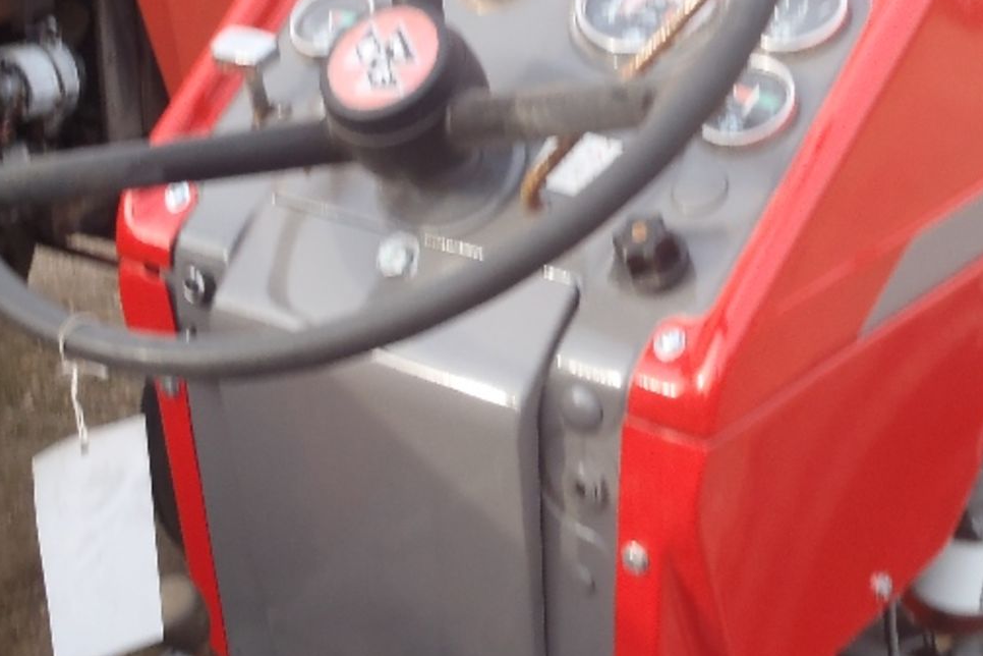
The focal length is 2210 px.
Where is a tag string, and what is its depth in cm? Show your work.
Pixel: (75, 377)
Opposite edges: (70, 314), (85, 451)
Span in the image = √((85 − 70)² + (451 − 314)²) = 138 px
Real span ≈ 7.0 cm
Distance from the camera = focal length × real span ÷ span in the image = 2210 × 7.0 ÷ 138 = 112.1 cm
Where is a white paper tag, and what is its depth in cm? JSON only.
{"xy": [98, 547], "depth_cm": 115.8}
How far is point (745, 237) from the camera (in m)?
1.122
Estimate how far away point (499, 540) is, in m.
1.194
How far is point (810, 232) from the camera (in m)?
1.118
